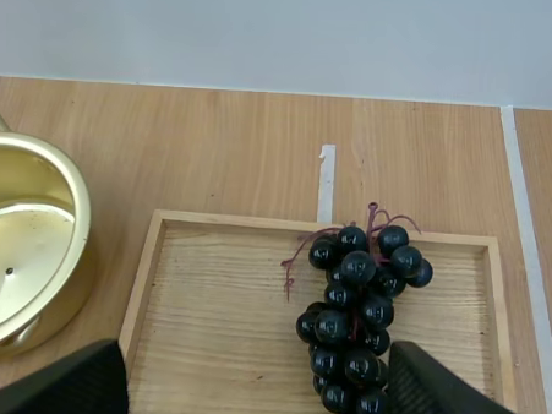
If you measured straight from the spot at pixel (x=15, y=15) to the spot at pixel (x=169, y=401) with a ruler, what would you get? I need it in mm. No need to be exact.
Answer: 338
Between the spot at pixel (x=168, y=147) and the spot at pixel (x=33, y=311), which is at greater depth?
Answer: spot at pixel (x=168, y=147)
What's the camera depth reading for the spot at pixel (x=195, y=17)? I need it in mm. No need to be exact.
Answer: 396
